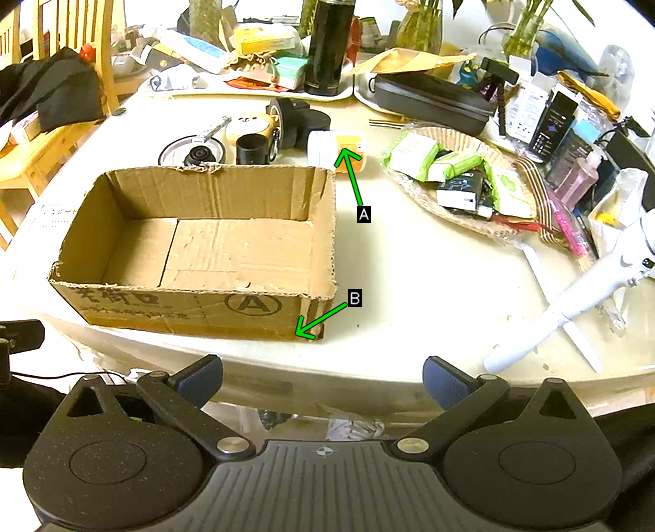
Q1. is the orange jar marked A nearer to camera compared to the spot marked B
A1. no

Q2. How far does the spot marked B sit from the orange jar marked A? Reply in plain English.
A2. ~0.217 m

